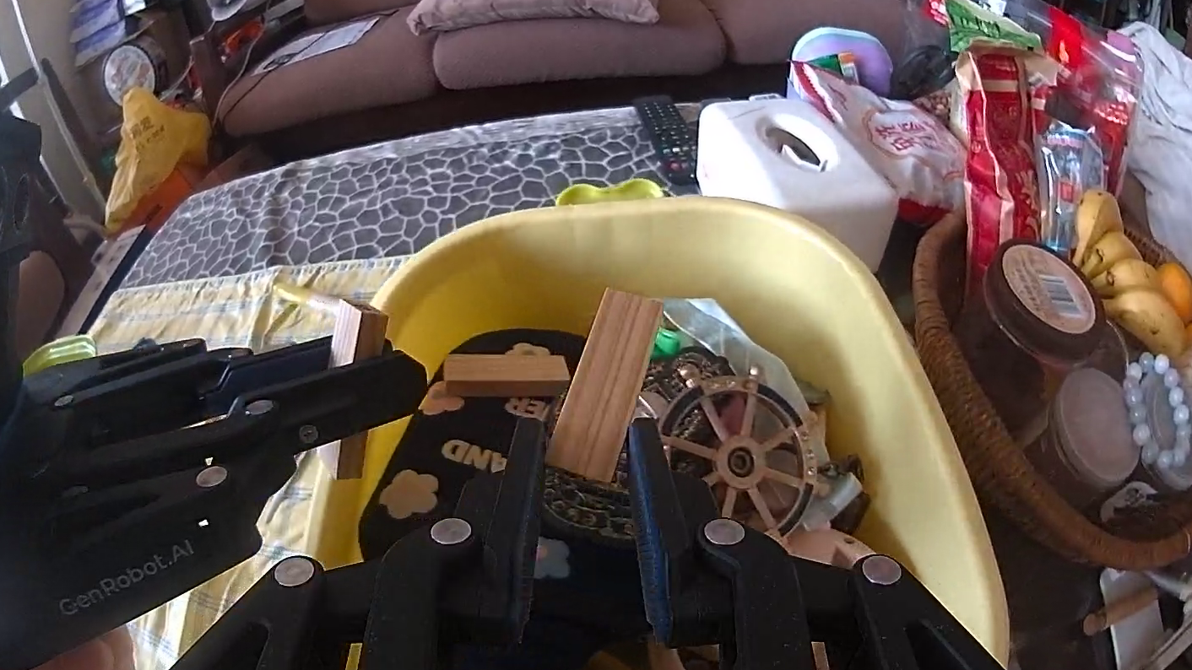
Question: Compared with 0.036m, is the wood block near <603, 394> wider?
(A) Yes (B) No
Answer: B

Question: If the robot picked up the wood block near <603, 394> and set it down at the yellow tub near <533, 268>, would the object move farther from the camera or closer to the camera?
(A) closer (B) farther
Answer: B

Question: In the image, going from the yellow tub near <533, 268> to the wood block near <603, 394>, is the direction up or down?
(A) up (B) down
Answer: B

